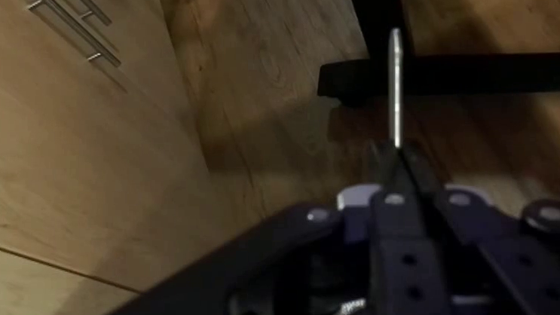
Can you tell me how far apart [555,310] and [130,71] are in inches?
38.23

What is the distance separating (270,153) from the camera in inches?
50.41

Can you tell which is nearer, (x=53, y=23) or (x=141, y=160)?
(x=53, y=23)

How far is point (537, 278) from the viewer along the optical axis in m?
0.093

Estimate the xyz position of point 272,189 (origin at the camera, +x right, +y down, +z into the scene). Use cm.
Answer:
(-1.6, 7.1, 124.4)

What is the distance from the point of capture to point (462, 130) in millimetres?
1166

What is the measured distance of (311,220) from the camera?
4.67 inches

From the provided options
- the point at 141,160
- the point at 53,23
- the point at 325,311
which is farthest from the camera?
the point at 141,160

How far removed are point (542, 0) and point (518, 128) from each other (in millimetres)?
331

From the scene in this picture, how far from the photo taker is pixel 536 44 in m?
1.190

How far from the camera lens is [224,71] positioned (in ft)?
4.629

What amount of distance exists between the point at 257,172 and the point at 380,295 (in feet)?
3.883

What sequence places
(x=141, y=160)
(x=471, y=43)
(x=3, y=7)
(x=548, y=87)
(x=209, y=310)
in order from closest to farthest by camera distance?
(x=209, y=310) → (x=3, y=7) → (x=141, y=160) → (x=548, y=87) → (x=471, y=43)

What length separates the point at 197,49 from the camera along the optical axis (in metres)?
1.463

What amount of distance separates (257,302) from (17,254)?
0.453 meters

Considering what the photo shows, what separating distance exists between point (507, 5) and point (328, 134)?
0.515 metres

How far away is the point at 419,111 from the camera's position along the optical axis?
47.76 inches

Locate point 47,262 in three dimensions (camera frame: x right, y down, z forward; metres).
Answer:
(-0.215, 0.097, 0.528)

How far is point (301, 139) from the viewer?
1271mm

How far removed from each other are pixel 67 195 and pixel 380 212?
1.791ft

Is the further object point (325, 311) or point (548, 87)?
point (548, 87)

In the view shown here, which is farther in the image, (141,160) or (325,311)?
(141,160)

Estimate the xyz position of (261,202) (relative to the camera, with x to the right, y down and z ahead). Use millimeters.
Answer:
(-39, 99, 1240)
